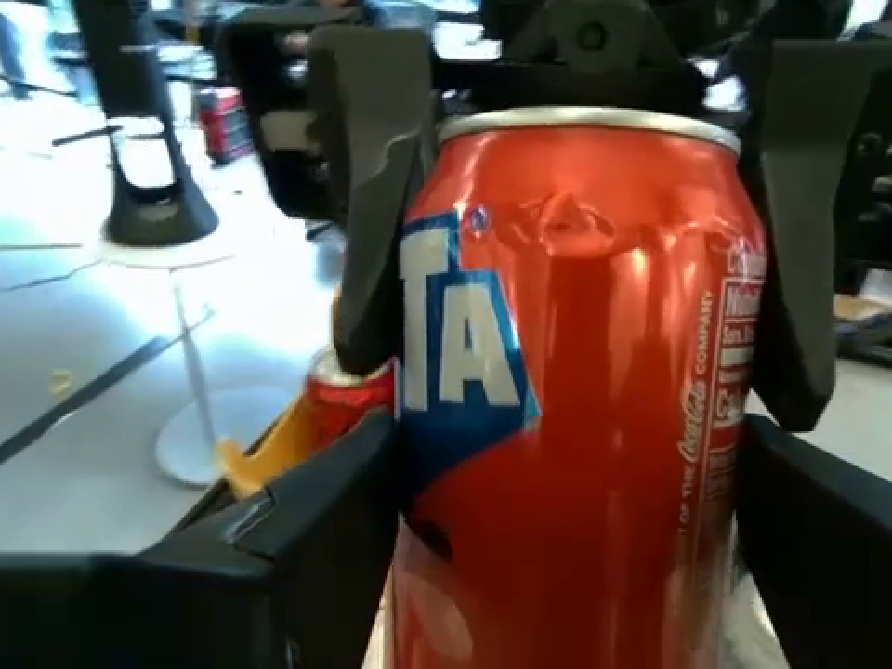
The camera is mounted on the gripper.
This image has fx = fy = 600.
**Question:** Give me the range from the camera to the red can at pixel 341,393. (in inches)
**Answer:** 16.6 in

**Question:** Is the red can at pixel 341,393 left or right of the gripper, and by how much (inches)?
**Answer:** 4.5 in left

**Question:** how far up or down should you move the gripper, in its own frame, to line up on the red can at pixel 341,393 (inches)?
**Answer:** 4.8 in down

